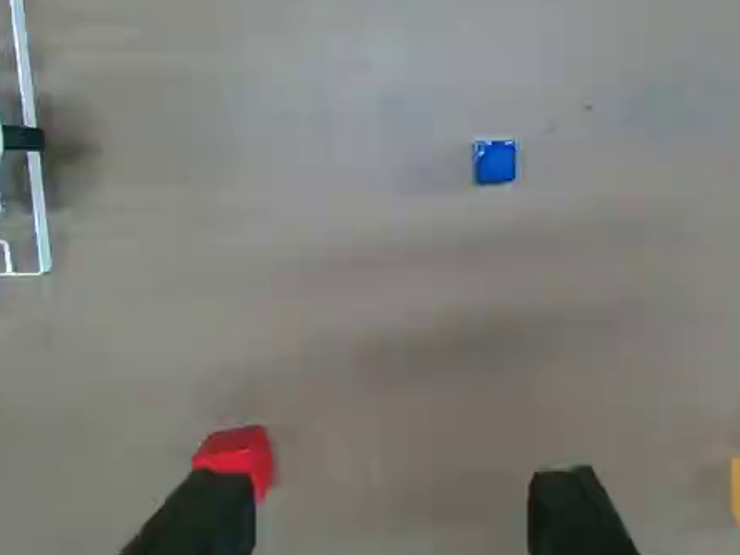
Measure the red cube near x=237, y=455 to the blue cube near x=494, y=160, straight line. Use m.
0.313 meters

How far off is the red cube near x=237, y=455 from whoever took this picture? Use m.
0.521 meters

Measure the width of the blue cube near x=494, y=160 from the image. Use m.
0.035 meters

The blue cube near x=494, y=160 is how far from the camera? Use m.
0.495 meters

